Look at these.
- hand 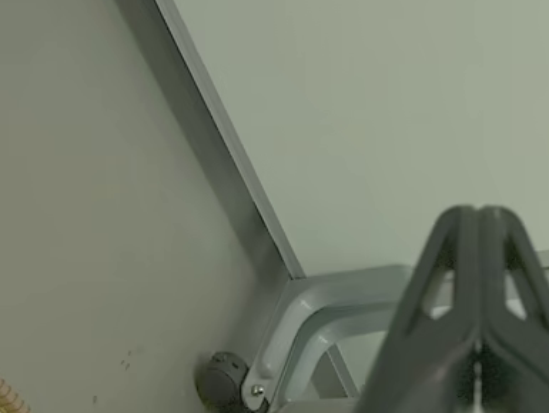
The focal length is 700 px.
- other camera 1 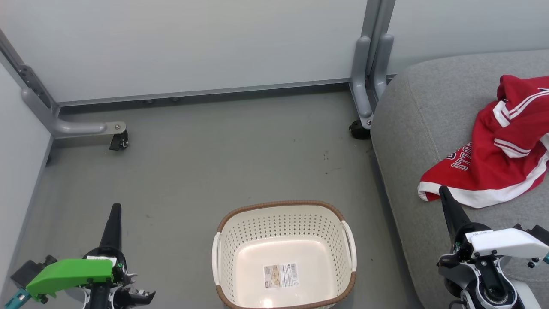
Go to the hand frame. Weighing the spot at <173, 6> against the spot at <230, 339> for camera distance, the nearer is the spot at <173, 6>.
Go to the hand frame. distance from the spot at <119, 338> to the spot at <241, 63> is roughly 12.7 in
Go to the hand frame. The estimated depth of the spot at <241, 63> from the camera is 32.3 in.
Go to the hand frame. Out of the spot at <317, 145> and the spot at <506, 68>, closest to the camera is the spot at <506, 68>.
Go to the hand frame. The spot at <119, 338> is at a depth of 30.7 in.
